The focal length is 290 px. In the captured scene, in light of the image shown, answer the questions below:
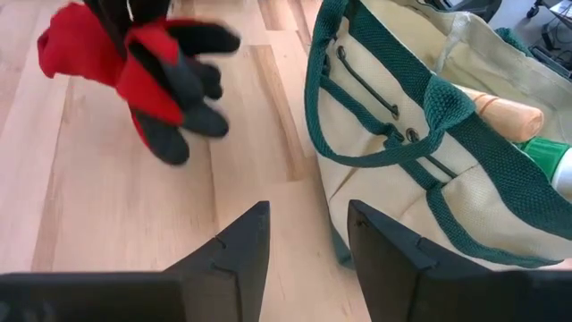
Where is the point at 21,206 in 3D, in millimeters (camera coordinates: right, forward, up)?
(-211, 232, -35)

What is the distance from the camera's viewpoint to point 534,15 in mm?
2217

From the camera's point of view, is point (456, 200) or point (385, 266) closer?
point (385, 266)

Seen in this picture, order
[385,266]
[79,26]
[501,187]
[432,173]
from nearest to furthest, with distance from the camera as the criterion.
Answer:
[385,266] < [501,187] < [432,173] < [79,26]

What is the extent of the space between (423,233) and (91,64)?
26.7 cm

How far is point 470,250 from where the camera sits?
15.3 cm

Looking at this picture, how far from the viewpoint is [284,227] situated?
0.254m

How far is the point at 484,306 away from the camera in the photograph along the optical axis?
44 mm

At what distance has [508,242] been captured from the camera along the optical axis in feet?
0.474

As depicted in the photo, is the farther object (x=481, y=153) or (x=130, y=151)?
(x=130, y=151)

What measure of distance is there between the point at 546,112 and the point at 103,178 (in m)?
0.336

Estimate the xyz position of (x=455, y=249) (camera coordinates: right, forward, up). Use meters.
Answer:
(0.094, 0.157, -0.047)

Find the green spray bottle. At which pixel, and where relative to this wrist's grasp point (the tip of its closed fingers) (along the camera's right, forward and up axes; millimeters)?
(559, 170), offset (130, 37, 15)

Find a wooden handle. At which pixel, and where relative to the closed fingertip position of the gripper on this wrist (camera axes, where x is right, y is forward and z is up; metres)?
(505, 111), offset (0.093, 0.024, 0.042)

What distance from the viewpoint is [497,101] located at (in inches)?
5.45

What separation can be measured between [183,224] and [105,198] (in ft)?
0.231

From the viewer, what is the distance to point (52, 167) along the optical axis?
0.828 feet

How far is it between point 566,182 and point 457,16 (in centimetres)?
12.9

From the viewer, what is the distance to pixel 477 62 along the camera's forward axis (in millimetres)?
207
